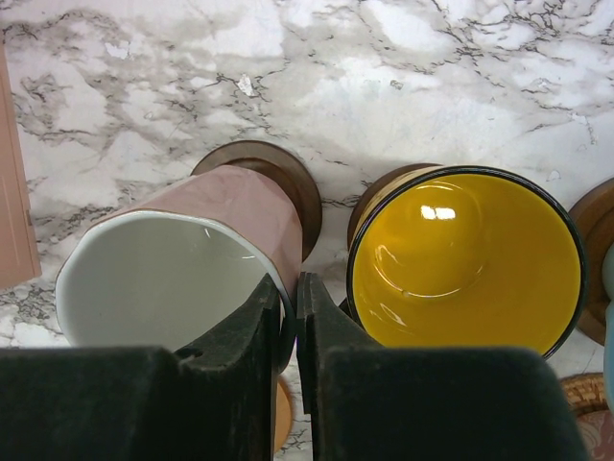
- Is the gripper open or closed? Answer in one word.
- Closed
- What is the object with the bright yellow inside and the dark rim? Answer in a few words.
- A cup
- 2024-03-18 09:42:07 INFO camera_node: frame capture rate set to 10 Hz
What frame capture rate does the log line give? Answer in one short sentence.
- The frame capture rate is 10 Hz.
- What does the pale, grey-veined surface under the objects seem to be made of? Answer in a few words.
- Marble or a marble-look material
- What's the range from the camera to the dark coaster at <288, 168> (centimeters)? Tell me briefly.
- Seen from the camera, the dark coaster at <288, 168> lies at a depth of 23.1 centimeters.
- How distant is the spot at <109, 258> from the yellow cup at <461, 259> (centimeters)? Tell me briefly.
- The distance separating the yellow cup at <461, 259> and the spot at <109, 258> is roughly 18.4 centimeters.
